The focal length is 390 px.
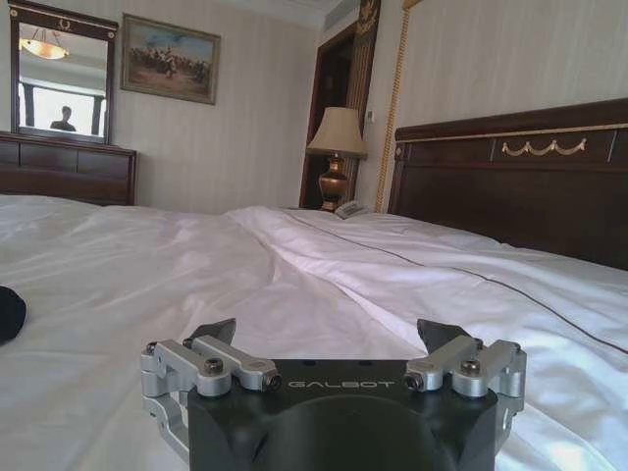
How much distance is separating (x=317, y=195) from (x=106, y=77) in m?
2.13

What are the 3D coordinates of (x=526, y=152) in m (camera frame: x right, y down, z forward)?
(0.855, -0.336, 1.498)

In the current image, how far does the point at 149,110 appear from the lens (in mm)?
3369

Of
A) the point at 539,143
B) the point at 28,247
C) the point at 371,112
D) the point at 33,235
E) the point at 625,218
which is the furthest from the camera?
the point at 371,112

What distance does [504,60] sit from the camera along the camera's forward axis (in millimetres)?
1669

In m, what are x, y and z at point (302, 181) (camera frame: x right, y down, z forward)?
(-0.063, -0.580, 3.913)

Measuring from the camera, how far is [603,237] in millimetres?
1228

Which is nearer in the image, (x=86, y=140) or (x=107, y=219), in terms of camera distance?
(x=107, y=219)

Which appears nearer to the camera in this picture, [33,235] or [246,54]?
[33,235]

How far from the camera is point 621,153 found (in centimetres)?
118.6

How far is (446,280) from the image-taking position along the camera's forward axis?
661 mm

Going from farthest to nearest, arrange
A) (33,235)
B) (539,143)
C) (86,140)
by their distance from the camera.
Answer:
(86,140)
(539,143)
(33,235)

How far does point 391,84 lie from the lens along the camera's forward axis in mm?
2508

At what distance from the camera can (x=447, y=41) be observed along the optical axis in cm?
201.8

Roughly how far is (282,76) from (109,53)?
150.1 cm

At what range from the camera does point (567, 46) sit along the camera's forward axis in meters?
1.41

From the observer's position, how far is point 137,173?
3432mm

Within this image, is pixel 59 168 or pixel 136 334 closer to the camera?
pixel 136 334

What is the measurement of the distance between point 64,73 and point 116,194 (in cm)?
110.8

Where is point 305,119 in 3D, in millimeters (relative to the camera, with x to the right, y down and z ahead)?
(-32, -1202, 3880)

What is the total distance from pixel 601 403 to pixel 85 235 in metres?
1.07

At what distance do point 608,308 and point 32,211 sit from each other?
142.2cm

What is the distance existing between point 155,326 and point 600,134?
1.44 metres
